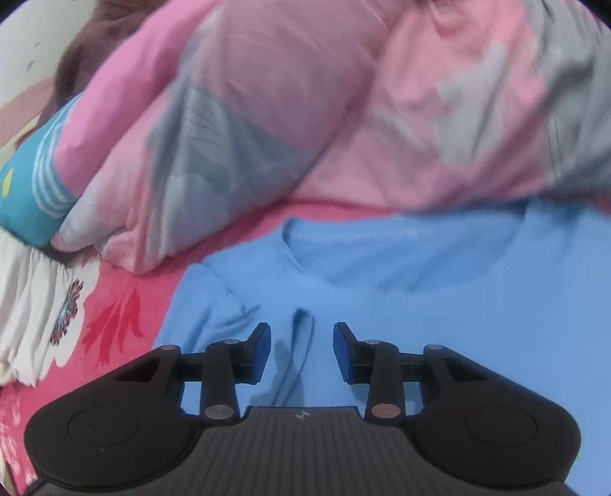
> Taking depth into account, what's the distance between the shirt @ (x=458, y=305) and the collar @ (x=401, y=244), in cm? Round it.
approx 6 cm
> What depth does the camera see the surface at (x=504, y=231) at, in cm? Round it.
It's 17 cm away.
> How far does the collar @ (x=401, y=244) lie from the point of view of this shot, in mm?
Its depth is about 201 mm.
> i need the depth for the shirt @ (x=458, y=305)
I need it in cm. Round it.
16 cm from the camera.
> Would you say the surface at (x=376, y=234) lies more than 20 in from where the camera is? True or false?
False
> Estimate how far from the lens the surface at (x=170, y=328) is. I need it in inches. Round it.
It's about 9 in away.
